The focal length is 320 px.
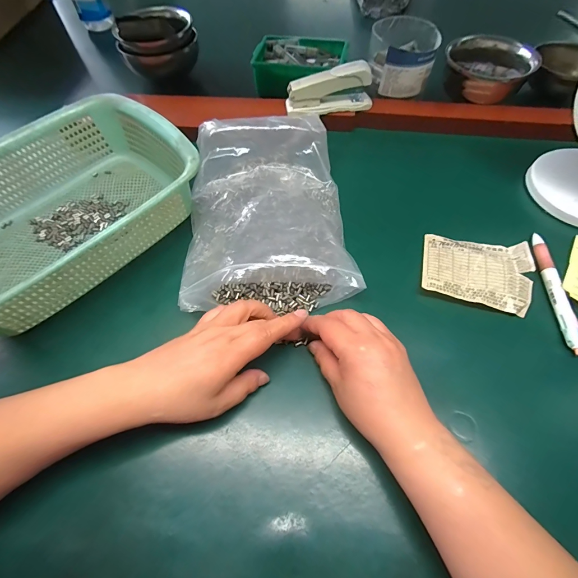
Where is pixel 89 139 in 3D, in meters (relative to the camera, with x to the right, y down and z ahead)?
(-0.267, -0.200, 0.424)

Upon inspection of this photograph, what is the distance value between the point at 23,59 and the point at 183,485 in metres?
1.125

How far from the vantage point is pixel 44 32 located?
0.798 metres

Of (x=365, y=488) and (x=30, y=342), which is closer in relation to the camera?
(x=365, y=488)

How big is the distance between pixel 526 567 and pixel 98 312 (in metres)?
0.404

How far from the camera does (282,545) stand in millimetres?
232

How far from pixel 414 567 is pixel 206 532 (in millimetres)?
153

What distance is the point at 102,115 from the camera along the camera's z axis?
412 mm

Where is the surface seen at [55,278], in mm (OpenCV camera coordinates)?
(-217, -10, 294)

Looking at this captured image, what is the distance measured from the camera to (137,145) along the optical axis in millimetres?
441

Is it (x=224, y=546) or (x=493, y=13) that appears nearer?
(x=224, y=546)

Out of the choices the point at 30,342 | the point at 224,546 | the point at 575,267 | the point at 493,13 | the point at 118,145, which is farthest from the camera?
the point at 493,13

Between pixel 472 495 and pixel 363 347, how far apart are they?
4.50 inches

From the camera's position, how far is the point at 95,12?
0.667 meters

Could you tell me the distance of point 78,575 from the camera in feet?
0.742

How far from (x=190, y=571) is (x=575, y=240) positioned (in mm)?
509

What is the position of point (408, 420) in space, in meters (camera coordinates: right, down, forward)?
(0.086, 0.094, 0.227)

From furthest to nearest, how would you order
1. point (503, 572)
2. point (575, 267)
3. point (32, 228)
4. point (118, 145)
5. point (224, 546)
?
1. point (118, 145)
2. point (32, 228)
3. point (575, 267)
4. point (224, 546)
5. point (503, 572)

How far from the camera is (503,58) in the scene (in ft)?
1.618

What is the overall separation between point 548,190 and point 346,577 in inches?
18.76

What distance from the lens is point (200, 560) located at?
0.226 m

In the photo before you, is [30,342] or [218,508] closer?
[218,508]

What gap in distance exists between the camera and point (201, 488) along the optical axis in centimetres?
25.2
